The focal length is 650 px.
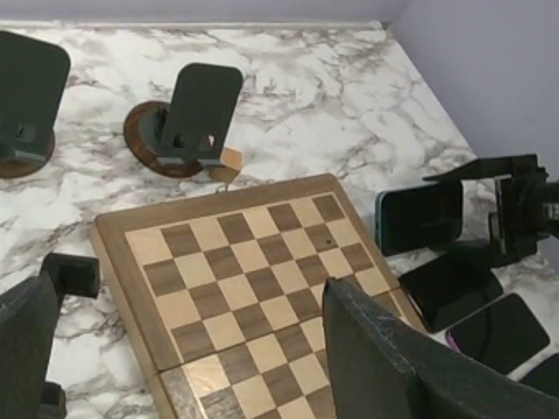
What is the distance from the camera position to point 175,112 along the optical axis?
57.9 centimetres

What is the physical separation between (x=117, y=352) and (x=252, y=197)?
0.21 metres

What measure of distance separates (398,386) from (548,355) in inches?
29.69

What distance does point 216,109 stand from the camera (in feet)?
1.96

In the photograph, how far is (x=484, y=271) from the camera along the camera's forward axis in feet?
2.58

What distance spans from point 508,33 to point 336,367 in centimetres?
87.3

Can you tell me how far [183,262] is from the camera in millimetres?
550

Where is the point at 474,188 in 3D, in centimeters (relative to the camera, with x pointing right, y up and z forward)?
(25.7, 2.8, 88.7)

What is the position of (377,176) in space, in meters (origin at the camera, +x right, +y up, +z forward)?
(0.116, 0.040, 0.795)

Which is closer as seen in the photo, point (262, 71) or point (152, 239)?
point (152, 239)

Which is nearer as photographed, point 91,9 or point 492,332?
point 91,9

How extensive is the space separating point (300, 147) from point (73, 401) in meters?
0.40

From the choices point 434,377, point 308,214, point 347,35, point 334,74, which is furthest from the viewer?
point 347,35

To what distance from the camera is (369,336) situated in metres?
0.11

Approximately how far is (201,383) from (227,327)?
57mm

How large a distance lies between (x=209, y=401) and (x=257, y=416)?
0.138ft

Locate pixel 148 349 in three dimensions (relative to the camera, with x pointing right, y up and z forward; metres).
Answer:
(-0.102, -0.108, 0.491)

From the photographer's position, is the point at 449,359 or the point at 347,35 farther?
the point at 347,35

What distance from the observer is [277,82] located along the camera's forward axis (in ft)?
2.61

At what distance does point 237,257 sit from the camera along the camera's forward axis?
1.917ft

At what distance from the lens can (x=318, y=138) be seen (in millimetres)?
776

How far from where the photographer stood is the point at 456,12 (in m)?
0.96

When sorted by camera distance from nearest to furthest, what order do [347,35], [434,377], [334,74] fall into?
[434,377] < [334,74] < [347,35]
